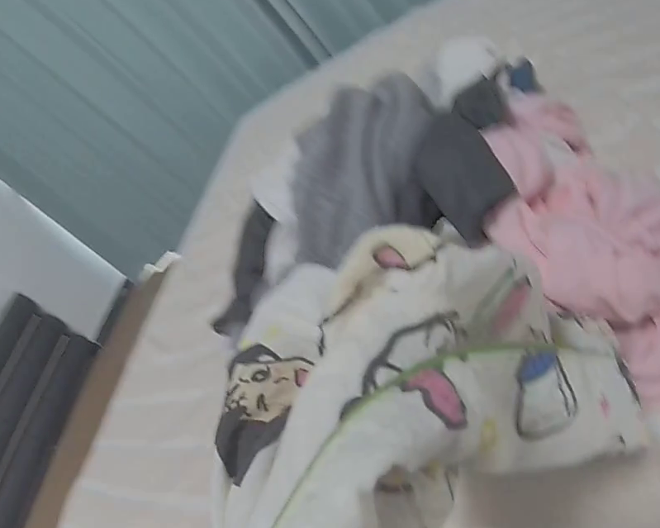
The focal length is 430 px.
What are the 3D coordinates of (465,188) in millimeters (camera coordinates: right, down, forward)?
(103, -58, 330)

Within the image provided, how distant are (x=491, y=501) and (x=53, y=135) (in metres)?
2.068

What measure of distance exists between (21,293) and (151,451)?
1.768 meters

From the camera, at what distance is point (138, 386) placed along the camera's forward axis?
63.7 cm

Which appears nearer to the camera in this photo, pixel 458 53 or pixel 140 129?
pixel 458 53

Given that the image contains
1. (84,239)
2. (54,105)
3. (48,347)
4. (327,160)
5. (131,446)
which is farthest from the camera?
(84,239)

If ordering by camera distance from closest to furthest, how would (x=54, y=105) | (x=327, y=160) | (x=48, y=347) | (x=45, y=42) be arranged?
(x=327, y=160), (x=45, y=42), (x=54, y=105), (x=48, y=347)

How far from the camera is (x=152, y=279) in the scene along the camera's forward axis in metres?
2.200

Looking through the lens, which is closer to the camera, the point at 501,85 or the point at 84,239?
the point at 501,85

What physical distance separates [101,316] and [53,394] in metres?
0.536

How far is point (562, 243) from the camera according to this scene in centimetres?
28.8

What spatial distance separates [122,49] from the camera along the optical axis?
1399 mm

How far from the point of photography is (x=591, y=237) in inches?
11.30

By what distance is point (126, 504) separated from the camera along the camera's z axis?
44.9 cm

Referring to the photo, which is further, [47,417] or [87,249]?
[87,249]

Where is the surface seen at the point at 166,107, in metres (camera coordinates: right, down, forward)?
(-0.606, -0.631, 1.571)

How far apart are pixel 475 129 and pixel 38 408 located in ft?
6.704

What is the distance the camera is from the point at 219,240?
81.3cm

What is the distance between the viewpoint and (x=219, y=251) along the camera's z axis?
0.781m

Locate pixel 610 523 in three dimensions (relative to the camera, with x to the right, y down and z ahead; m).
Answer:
(0.177, 0.142, 0.211)

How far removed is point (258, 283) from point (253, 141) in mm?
739

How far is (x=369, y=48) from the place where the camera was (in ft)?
3.492

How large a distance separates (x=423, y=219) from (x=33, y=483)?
6.524 ft
